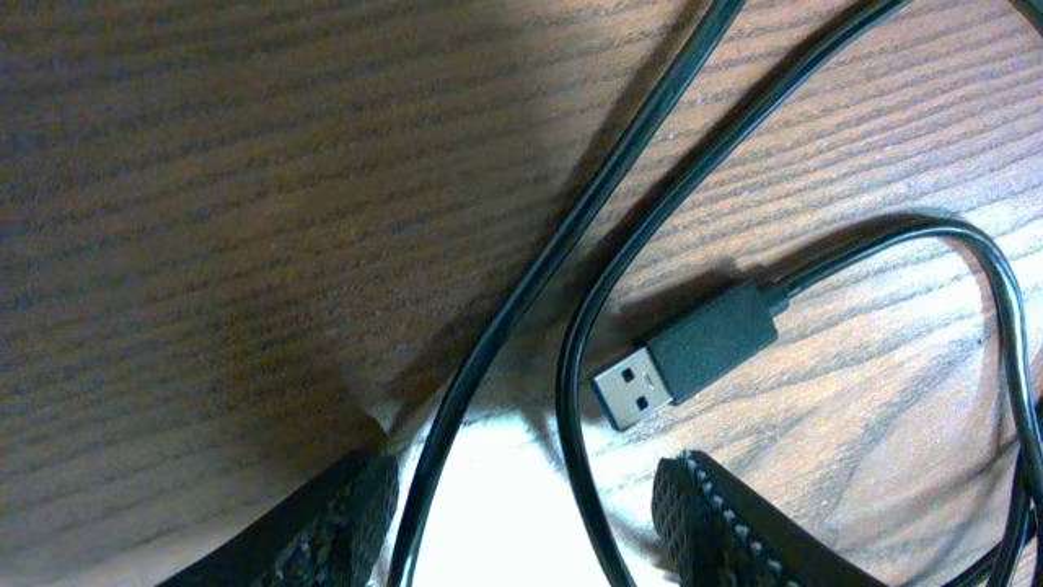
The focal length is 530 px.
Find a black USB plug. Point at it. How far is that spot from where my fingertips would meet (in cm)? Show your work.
Where the fingertips would meet: at (520, 481), depth ≈ 9.5 cm
Black USB plug: at (693, 349), depth ≈ 10.5 cm
Forward = object depth − fingertip depth = 10.5 − 9.5 = 1.0 cm
Right of the fingertips ≈ 3.4 cm
Down from the fingertips ≈ -2.3 cm
Straight-line distance = √(forward² + right² + down²) = √(1.0² + 3.4² + (-2.3)²) = 4.2 cm
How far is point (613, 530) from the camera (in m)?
0.120
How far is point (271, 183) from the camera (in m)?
0.081
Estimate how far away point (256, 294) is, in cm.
8.4
